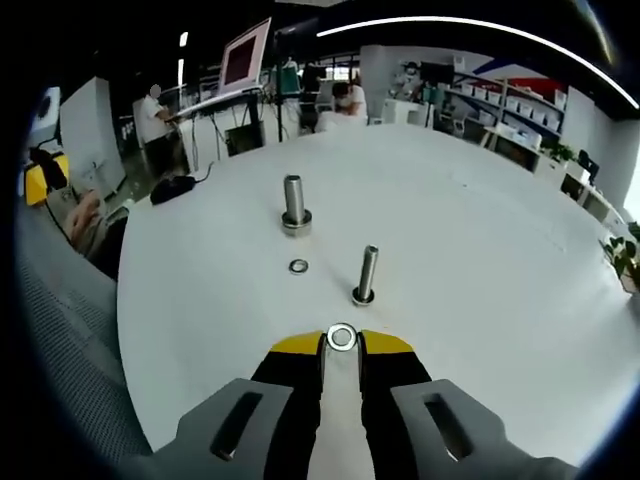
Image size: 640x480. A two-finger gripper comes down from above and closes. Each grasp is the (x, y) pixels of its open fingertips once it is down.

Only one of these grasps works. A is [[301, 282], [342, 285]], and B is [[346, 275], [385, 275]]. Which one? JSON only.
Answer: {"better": "B", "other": "misses"}

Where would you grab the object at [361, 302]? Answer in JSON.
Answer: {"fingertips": [[346, 275], [387, 281]]}

